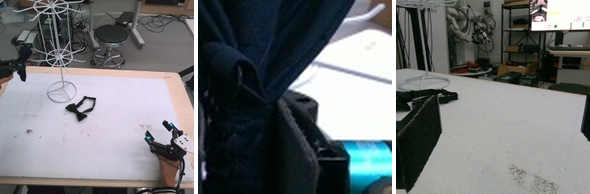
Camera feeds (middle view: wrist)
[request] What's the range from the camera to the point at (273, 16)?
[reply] 9.5 cm.
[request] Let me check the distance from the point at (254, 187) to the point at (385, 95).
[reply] 55.8 cm.
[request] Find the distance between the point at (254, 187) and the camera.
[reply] 9.4 cm.
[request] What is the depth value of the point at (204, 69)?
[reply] 9.4 cm.
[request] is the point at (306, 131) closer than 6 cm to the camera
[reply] Nope.
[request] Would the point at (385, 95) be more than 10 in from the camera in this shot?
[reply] Yep.
